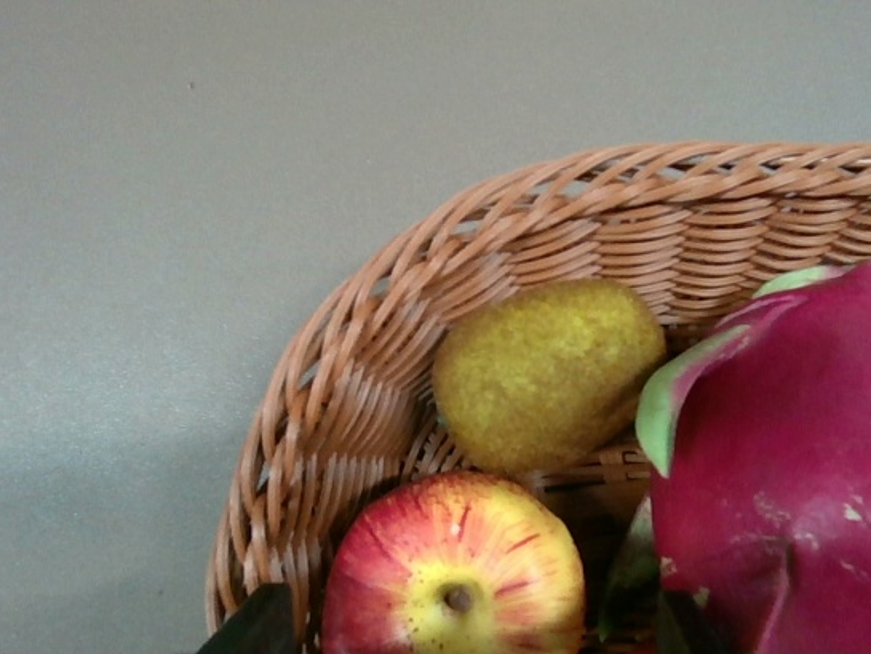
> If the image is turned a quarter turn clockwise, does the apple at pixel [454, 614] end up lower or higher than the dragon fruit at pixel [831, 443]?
higher
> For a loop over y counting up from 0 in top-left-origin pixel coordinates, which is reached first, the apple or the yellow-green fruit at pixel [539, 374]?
the yellow-green fruit
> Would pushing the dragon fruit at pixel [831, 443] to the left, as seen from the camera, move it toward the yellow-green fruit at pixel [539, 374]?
yes
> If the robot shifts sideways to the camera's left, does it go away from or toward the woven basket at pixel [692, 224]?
away from
